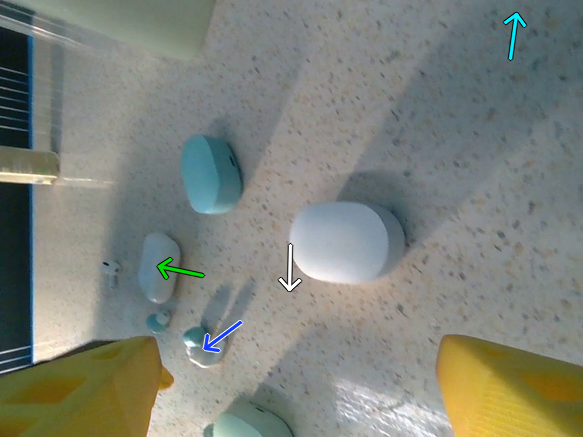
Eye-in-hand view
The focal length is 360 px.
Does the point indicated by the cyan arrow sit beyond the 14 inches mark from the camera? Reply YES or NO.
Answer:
NO
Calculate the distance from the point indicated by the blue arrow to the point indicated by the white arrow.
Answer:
3.8 inches
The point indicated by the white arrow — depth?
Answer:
9.0 inches
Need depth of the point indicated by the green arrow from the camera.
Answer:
11.9 inches
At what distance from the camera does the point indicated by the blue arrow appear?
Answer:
10.8 inches
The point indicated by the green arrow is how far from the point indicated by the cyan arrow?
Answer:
11.3 inches
